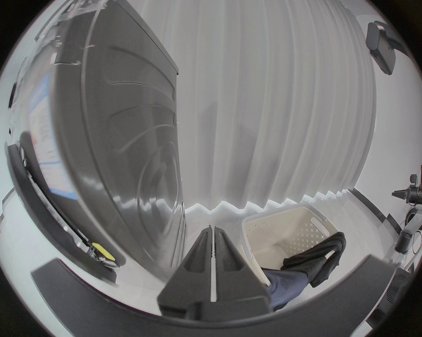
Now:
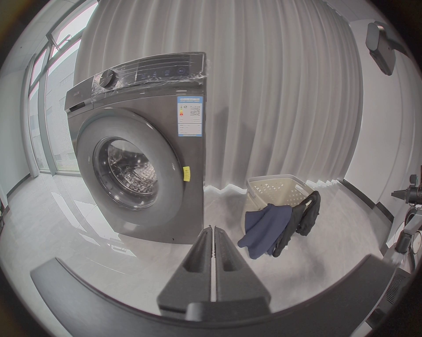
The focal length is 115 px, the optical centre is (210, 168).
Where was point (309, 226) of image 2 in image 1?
[322, 280]
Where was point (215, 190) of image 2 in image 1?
[203, 210]
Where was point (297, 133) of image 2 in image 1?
[312, 138]
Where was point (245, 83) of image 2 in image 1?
[241, 68]
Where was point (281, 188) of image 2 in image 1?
[291, 219]
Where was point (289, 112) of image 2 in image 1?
[302, 109]
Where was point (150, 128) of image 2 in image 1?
out of view
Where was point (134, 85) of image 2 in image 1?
out of view
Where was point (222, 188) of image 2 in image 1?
[213, 208]
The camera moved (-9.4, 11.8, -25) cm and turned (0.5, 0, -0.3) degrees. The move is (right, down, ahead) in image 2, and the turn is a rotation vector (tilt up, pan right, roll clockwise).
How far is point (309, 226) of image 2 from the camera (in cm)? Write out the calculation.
In image 1: (322, 280)
Lens distortion: too large to triangulate
Depth by eye ≈ 43.3 cm
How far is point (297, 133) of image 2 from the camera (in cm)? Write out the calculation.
In image 1: (312, 138)
Lens distortion: too large to triangulate
Depth by eye ≈ 87.5 cm
